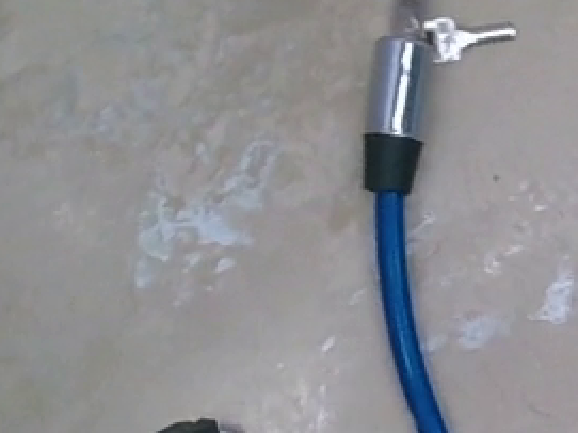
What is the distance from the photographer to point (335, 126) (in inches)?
15.46

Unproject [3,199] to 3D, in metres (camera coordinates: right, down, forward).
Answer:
(-0.109, -0.005, 0.410)

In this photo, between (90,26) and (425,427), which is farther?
(90,26)

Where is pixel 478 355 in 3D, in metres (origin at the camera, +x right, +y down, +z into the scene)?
(0.077, 0.057, 0.373)

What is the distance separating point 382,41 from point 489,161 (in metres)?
0.065

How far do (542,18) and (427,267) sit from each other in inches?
4.62

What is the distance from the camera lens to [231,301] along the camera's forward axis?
39.1 cm

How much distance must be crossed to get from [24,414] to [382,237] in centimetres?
15.9

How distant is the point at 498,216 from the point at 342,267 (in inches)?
2.67

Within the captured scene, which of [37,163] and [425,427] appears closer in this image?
[425,427]

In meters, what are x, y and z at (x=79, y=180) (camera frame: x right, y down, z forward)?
(-0.080, -0.014, 0.406)

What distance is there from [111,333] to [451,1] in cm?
19.5

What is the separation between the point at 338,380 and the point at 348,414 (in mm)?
15

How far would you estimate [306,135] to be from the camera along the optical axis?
15.52 inches

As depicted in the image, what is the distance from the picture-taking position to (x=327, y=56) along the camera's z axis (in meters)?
0.397

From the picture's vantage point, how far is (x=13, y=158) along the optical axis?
411 millimetres

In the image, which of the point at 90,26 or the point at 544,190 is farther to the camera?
the point at 90,26

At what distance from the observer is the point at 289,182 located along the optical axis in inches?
15.47

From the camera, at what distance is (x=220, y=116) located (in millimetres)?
401

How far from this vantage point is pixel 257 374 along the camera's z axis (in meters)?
0.386

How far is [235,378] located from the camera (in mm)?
387
